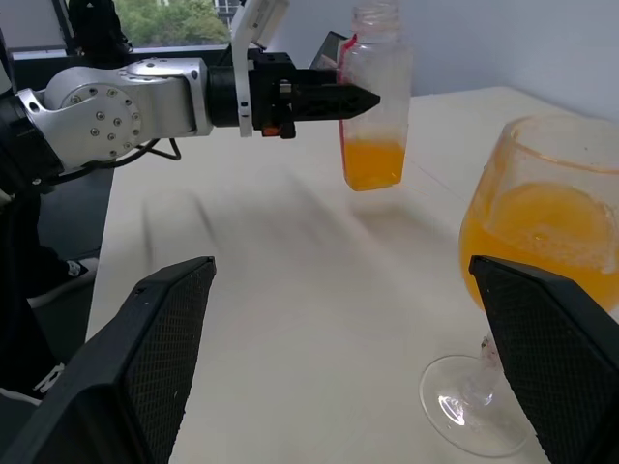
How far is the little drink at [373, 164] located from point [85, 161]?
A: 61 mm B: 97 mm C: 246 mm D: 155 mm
C: 246 mm
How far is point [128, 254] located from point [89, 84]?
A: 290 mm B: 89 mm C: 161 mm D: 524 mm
C: 161 mm
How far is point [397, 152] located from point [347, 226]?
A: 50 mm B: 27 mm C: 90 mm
C: 90 mm
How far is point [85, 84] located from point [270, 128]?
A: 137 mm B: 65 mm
A: 137 mm
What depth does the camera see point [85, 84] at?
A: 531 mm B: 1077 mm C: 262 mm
C: 262 mm
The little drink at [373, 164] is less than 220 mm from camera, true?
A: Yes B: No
B: No
